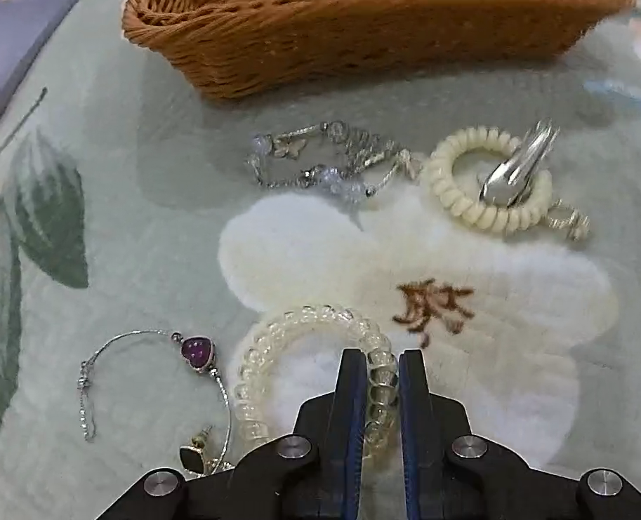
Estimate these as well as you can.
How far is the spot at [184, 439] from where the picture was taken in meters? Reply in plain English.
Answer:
The range from the camera to the spot at [184, 439] is 0.12 metres.
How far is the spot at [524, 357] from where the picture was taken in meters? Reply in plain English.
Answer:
The range from the camera to the spot at [524, 357] is 0.13 metres.
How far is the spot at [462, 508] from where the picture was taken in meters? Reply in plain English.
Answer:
The range from the camera to the spot at [462, 508] is 0.07 metres.
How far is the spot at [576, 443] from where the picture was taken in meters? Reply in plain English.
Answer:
The range from the camera to the spot at [576, 443] is 0.11 metres.
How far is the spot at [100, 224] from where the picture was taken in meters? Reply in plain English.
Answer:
The range from the camera to the spot at [100, 224] is 0.17 metres.
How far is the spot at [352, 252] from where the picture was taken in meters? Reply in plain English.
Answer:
The range from the camera to the spot at [352, 252] is 0.16 metres.
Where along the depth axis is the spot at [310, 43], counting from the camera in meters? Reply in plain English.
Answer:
From the lens, the spot at [310, 43] is about 0.18 metres away.
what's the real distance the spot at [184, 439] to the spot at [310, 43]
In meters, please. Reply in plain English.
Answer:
Taking depth into account, the spot at [184, 439] and the spot at [310, 43] are 0.17 metres apart.
